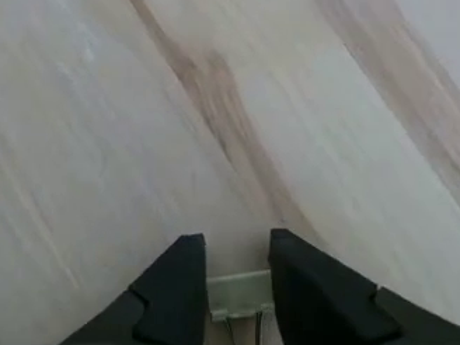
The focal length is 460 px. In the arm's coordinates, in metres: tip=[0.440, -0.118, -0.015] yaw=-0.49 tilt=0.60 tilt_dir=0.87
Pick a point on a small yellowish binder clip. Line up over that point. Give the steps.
Small yellowish binder clip: at (239, 298)
Going straight down, the gripper lands at: (233, 245)
Gap right in the picture ≈ 0.000 m
Gap up in the picture ≈ -0.013 m
Picture right, in the arm's axes = (cos(yaw), sin(yaw)) = (cos(-0.49), sin(-0.49)) = (0.882, -0.471)
Picture up, in the arm's axes = (-sin(yaw), cos(yaw)) = (0.471, 0.882)
Move = gap right × picture right + gap up × picture up = 0.000 × (0.882, -0.471) + (-0.013) × (0.471, 0.882) = (-0.006, -0.011) m
Goal = tip + move = (0.440, -0.118) + (-0.006, -0.011) = (0.434, -0.129) m
Length of the move = √((-0.006)² + (-0.011)²) = 0.013 m
Lined up to begin with (within 0.02 m)? 0.013 < 0.02, so yes
